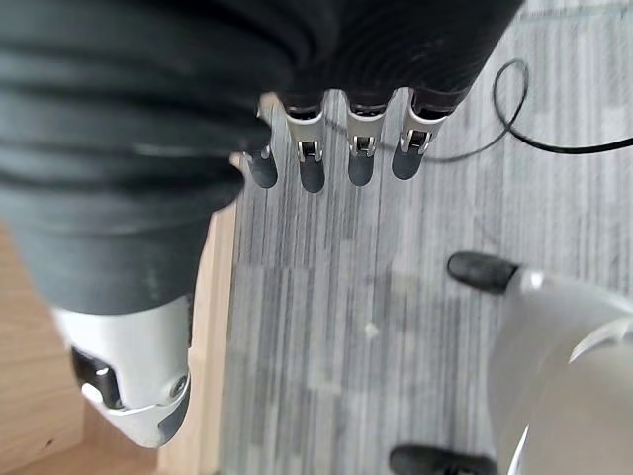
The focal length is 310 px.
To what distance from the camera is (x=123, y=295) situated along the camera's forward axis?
55 millimetres

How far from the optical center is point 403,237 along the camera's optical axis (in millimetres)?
629

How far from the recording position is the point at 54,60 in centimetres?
3.5

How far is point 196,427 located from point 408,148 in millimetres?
722

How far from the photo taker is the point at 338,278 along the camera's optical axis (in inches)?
26.16

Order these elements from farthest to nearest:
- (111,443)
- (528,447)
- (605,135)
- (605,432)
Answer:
(111,443), (605,135), (528,447), (605,432)

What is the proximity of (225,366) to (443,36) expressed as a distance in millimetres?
768

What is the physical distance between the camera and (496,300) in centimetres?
56.7

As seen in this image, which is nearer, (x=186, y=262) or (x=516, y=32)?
(x=186, y=262)

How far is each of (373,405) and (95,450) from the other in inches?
24.70

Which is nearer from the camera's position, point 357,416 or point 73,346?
point 73,346

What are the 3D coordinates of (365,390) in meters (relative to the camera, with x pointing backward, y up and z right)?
(-0.625, -0.278, 0.127)

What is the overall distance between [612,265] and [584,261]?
0.136 ft

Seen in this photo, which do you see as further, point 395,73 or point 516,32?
point 516,32

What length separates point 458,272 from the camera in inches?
22.69

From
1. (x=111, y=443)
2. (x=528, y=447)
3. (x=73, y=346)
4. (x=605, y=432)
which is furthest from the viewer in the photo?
(x=111, y=443)

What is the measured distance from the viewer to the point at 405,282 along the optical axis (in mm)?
620

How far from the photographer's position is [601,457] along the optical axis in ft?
0.512

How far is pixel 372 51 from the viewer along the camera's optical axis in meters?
0.063

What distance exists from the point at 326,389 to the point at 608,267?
1.793ft

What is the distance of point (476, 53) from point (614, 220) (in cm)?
66.9

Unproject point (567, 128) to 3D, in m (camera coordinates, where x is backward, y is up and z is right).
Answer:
(-0.559, 0.221, 0.476)

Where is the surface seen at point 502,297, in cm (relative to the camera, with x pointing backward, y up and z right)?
(-56.3, -8.3, 36.1)
